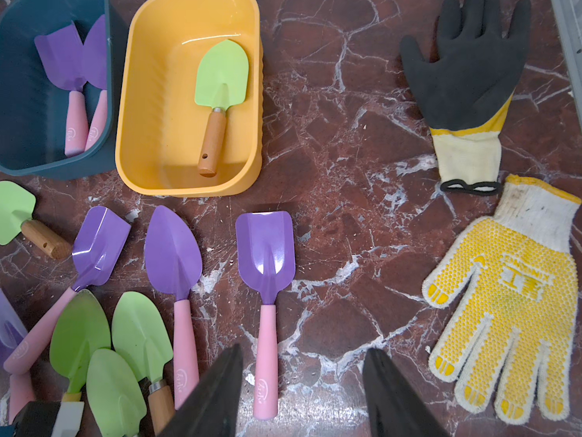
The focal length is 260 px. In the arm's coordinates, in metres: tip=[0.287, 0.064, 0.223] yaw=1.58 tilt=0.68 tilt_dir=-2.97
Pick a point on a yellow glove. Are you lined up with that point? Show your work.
Yellow glove: pixel (511, 325)
Going straight down, the gripper lands at: (327, 296)
Offset right in the picture ≈ 0.193 m
Offset up in the picture ≈ -0.023 m
Picture right, in the arm's axes = (cos(yaw), sin(yaw)) = (cos(1.58), sin(1.58)) = (-0.009, 1.000)
Picture up, in the arm's axes = (-sin(yaw), cos(yaw)) = (-1.000, -0.009)
Move = offset right × picture right + offset up × picture up = 0.193 × (-0.009, 1.000) + (-0.023) × (-1.000, -0.009) = (0.021, 0.193) m
Goal = tip + move = (0.287, 0.064) + (0.021, 0.193) = (0.308, 0.257) m
Distance to move = √(0.021² + 0.193²) = 0.194 m
Lined up (within 0.02 m)? 0.194 ≥ 0.02, so no
